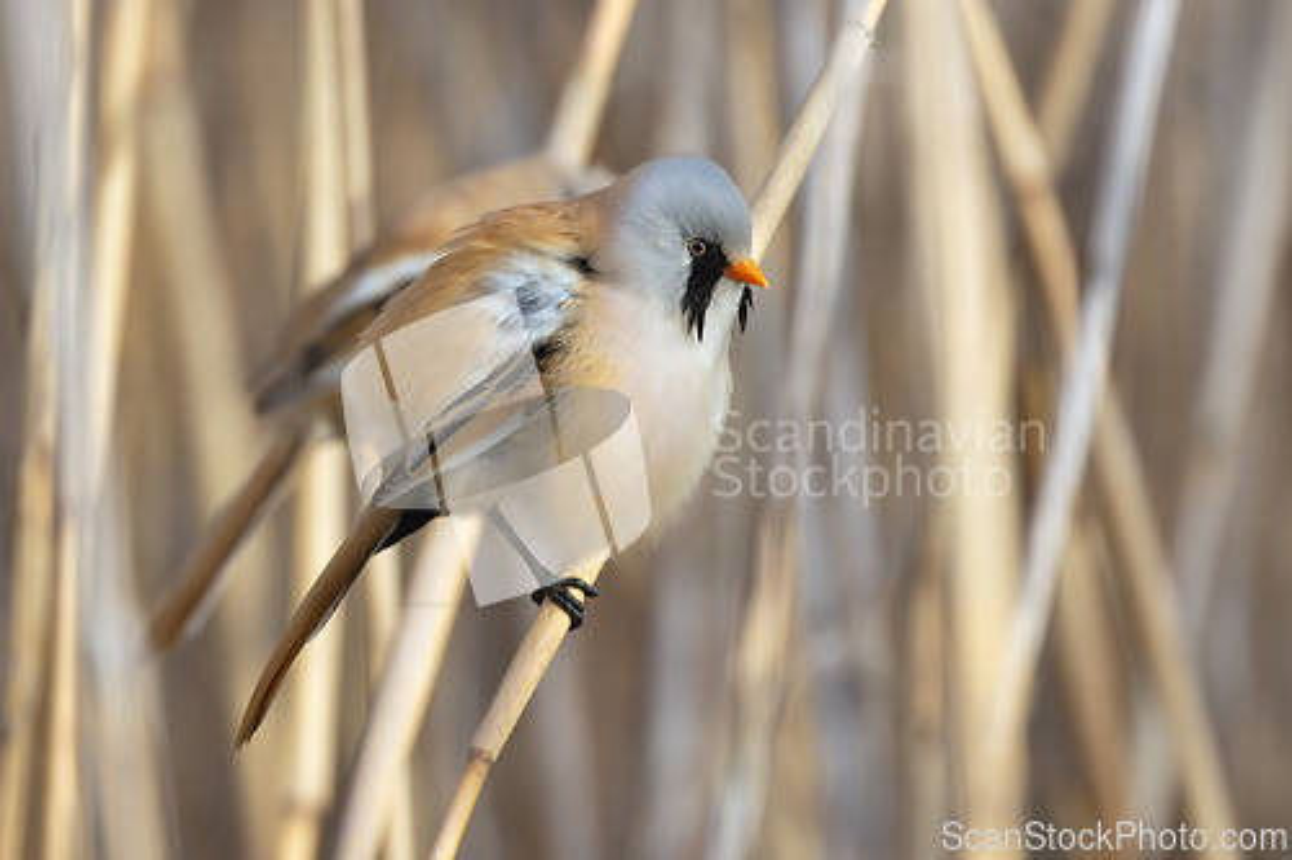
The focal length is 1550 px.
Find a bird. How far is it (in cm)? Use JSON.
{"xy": [577, 331], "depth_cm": 25.8}
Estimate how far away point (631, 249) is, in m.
0.256
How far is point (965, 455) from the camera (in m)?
0.351
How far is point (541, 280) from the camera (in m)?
0.262
